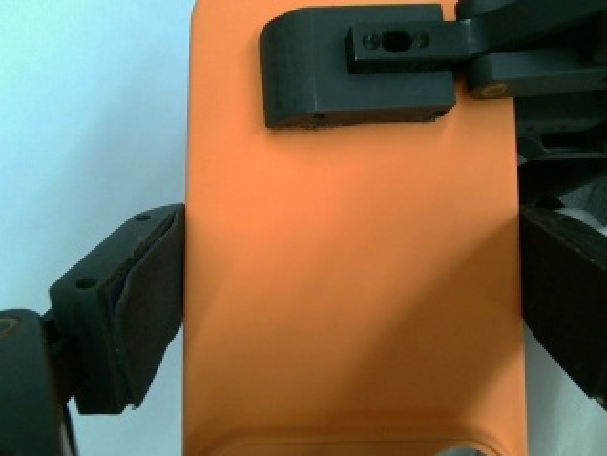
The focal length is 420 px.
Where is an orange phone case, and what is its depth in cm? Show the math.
Location: (354, 353)
Edge pixels: (188, 228), (516, 228)
Span in the image = 516 - 188 = 328 px
Physical span ≈ 6.9 cm
Depth = focal length · physical span / span in the image = 420 · 6.9 / 328 = 8.8 cm
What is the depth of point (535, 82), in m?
0.083
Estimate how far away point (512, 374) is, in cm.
8.5
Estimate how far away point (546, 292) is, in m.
0.081
